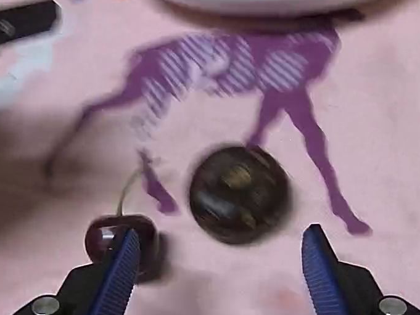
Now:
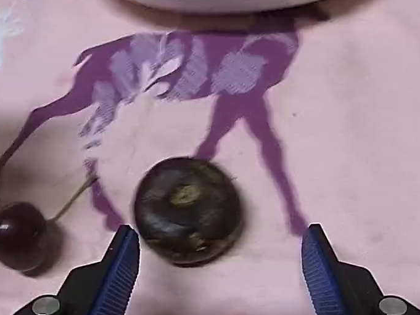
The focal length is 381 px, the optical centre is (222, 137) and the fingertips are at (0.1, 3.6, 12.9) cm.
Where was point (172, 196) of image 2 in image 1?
[225, 180]
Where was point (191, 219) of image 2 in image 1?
[242, 200]
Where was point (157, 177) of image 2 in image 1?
[209, 163]
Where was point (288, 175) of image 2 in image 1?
[331, 162]
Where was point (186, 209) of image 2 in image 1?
[238, 191]
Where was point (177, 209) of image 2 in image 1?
[229, 190]
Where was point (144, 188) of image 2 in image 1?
[198, 174]
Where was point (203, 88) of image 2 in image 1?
[250, 84]
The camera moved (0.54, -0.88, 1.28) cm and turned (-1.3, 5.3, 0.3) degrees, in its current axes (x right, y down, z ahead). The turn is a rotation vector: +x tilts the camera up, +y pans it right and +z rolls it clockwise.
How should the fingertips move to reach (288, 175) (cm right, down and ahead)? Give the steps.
Same point in image 1: (331, 162)
Lens distortion: small
With the camera's turn undone = (331, 162) rotated by (1.3, -5.3, -0.3) degrees = (294, 152)
Parallax in y = 152 − 175 = -23 px
Pixels from centre = 152 − 137 = 15 px
Depth = (focal length × move down − pixels from centre × move ahead) / parallax = (381 × (-0.88) − 15 × 1.28) / (-23) = (-335.28 − 19.2) / (-23) = -354.48 / (-23) = 15.4 cm
Right of the camera = (x − centre x) × depth / focal length = (288 − 222) × 15.4 / 381 = 2.7 cm
Down from the camera = (y − centre y) × depth / focal length = (175 − 137) × 15.4 / 381 = 1.5 cm
Offset = (right, down, depth) − fingertips = (2.7, 1.5, 15.4) − (0.1, 3.6, 12.9) = (2.6, -2.1, 2.5) cm
If I closed now, would that point be between the fingertips? no
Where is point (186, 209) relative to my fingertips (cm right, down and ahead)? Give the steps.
Same point in image 1: (238, 191)
Lens distortion: small
With the camera's turn undone = (238, 191) rotated by (1.3, -5.3, -0.3) degrees = (203, 182)
Parallax in y = 182 − 209 = -27 px
Pixels from centre = 182 − 137 = 45 px
Depth = (focal length × move down − pixels from centre × move ahead) / parallax = (381 × (-0.88) − 45 × 1.28) / (-27) = (-335.28 − 57.6) / (-27) = -392.88 / (-27) = 14.6 cm
Right of the camera = (x − centre x) × depth / focal length = (186 − 222) × 14.6 / 381 = -1.4 cm
Down from the camera = (y − centre y) × depth / focal length = (209 − 137) × 14.6 / 381 = 2.8 cm
Offset = (right, down, depth) − fingertips = (-1.4, 2.8, 14.6) − (0.1, 3.6, 12.9) = (-1.5, -0.8, 1.7) cm
If I closed now, would that point be between the fingertips? no
